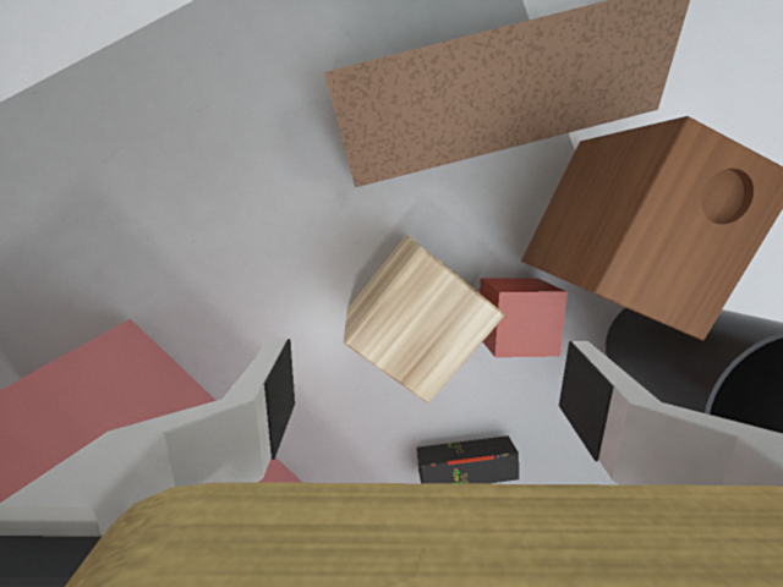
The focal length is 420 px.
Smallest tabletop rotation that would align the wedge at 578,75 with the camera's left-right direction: 14°
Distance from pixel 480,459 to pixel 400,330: 105 mm
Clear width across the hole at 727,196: 19 mm
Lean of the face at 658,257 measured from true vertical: 90°
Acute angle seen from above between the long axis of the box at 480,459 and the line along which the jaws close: 6°
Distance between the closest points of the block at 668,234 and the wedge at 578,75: 5 mm
